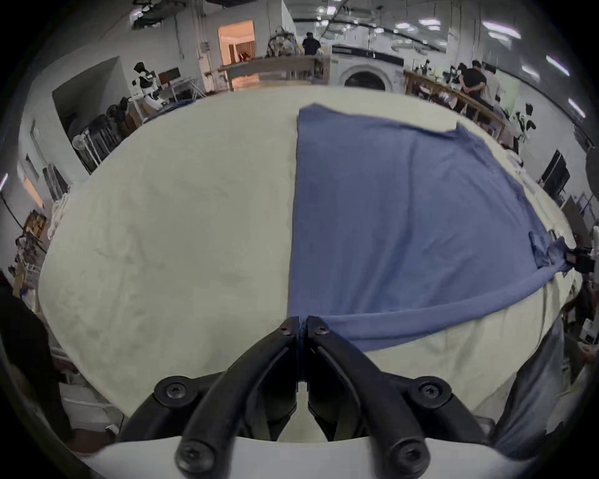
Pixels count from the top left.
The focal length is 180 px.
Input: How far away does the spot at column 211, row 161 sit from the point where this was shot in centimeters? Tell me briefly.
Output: Looks like 24.6 cm.
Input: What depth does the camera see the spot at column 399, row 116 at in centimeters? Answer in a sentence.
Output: It's about 39.5 cm away.
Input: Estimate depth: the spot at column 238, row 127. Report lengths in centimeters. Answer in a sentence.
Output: The depth is 32.1 cm.
